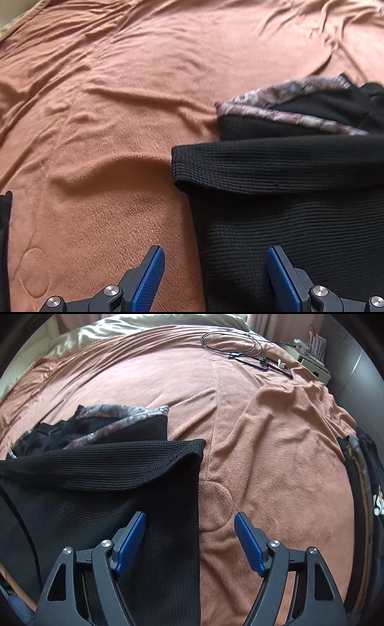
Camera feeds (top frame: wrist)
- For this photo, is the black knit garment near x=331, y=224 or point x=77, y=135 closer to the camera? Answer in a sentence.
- In the comparison between the black knit garment near x=331, y=224 and point x=77, y=135, the closer to the camera is the black knit garment near x=331, y=224.
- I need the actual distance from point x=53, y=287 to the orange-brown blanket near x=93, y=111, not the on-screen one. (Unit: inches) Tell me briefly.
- Straight-line distance, point x=53, y=287 to the orange-brown blanket near x=93, y=111: 8.0 inches.
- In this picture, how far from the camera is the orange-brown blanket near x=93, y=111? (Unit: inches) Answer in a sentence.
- The camera sees the orange-brown blanket near x=93, y=111 at a depth of 9.5 inches.
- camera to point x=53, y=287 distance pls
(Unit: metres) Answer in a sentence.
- Along the camera's viewing axis, point x=53, y=287 is 0.132 metres out.
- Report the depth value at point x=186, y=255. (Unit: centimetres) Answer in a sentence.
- Along the camera's viewing axis, point x=186, y=255 is 13.2 centimetres out.
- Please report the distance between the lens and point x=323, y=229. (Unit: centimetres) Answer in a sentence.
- The z-distance from the camera to point x=323, y=229 is 11.1 centimetres.
